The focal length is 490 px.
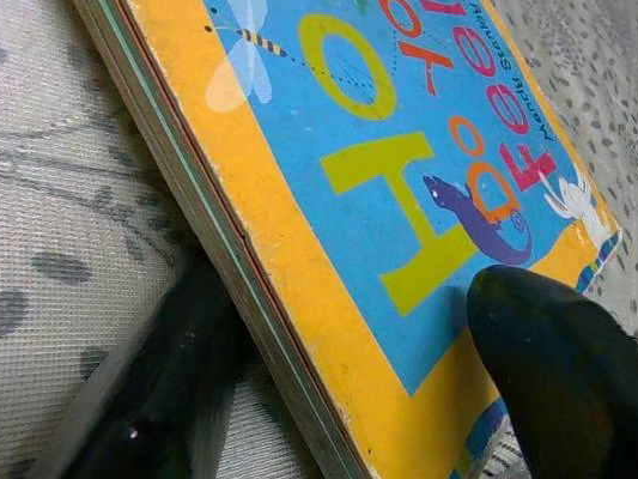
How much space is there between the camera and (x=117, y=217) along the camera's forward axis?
0.09 metres

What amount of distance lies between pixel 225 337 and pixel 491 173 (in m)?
0.10

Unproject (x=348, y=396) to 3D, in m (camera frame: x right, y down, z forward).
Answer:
(0.005, 0.026, 0.079)

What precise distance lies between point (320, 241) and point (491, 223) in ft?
0.22

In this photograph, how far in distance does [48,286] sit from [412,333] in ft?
0.21

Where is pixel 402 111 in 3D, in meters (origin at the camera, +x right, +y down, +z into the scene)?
(0.021, -0.033, 0.124)

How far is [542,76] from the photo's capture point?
0.24 metres

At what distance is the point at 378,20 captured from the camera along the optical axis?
13.5cm

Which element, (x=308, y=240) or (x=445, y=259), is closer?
(x=308, y=240)

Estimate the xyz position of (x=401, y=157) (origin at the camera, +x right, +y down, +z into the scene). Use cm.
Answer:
(2.0, -2.0, 11.6)

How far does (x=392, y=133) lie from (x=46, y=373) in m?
0.09

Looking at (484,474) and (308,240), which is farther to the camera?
(484,474)

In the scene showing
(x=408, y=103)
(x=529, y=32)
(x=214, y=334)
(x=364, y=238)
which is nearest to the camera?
(x=214, y=334)

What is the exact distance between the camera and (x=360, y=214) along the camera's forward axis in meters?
0.10

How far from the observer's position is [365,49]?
0.408 ft

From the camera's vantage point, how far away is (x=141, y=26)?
7.9 centimetres

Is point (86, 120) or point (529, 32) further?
point (529, 32)

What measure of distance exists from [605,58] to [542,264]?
245mm

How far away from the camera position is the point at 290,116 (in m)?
0.09

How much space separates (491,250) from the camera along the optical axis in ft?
0.42

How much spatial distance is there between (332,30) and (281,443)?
9.3 centimetres

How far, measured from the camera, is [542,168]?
17.2 centimetres

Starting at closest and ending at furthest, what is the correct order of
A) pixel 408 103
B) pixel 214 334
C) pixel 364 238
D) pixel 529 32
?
pixel 214 334
pixel 364 238
pixel 408 103
pixel 529 32
